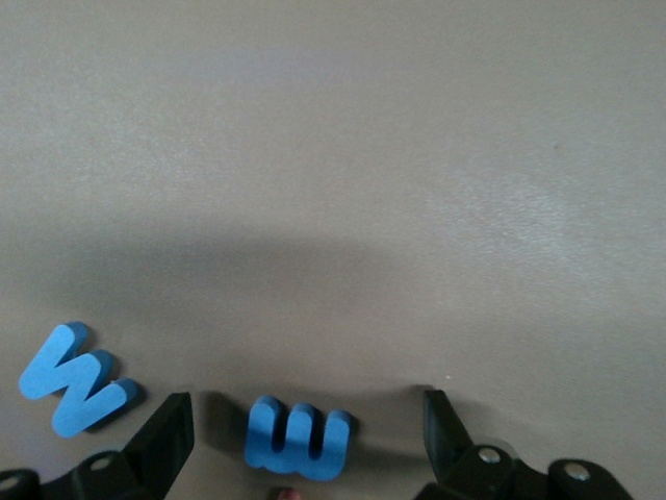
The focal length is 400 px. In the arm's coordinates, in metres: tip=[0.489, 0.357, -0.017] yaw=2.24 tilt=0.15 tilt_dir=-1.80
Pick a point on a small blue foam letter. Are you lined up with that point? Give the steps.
Small blue foam letter: pixel (323, 464)
Going straight down, the gripper lands at: (308, 398)
Gap right in the image ≈ 0.008 m
Gap up in the image ≈ -0.016 m
Image right, in the arm's axes = (cos(yaw), sin(yaw)) = (cos(2.24), sin(2.24)) = (-0.620, 0.784)
Image up, in the arm's axes = (-sin(yaw), cos(yaw)) = (-0.784, -0.620)
Move = gap right × image right + gap up × image up = 0.008 × (-0.620, 0.784) + (-0.016) × (-0.784, -0.620) = (0.008, 0.016) m
Target = tip + move = (0.489, 0.357) + (0.008, 0.016) = (0.497, 0.373) m
Distance to move = √(0.008² + 0.016²) = 0.018 m
Lined up (within 0.02 m)? 0.018 < 0.02, so yes
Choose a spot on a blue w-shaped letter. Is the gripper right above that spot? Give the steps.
Blue w-shaped letter: pixel (56, 369)
Going straight down, the gripper lands at: (308, 398)
Gap right in the image ≈ -0.092 m
Gap up in the image ≈ 0.016 m
Image right, in the arm's axes = (cos(yaw), sin(yaw)) = (cos(2.24), sin(2.24)) = (-0.620, 0.784)
Image up, in the arm's axes = (-sin(yaw), cos(yaw)) = (-0.784, -0.620)
Move = gap right × image right + gap up × image up = -0.092 × (-0.620, 0.784) + 0.016 × (-0.784, -0.620) = (0.044, -0.082) m
Target = tip + move = (0.489, 0.357) + (0.044, -0.082) = (0.533, 0.275) m
Distance to move = √(0.044² + (-0.082)²) = 0.093 m
Lined up (within 0.02 m)? 0.093 ≥ 0.02, so no
